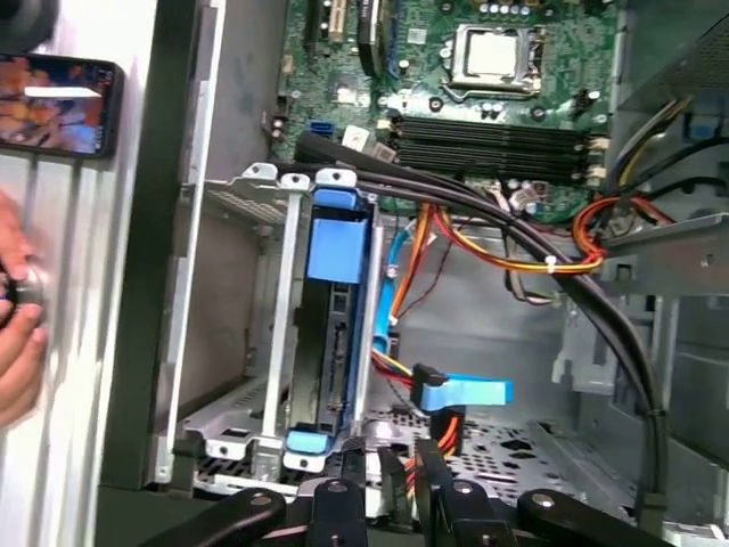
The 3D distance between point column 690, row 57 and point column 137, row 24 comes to 40.6cm.
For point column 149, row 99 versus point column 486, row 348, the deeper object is point column 486, row 348.
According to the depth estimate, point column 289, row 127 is 34.1cm from the camera.
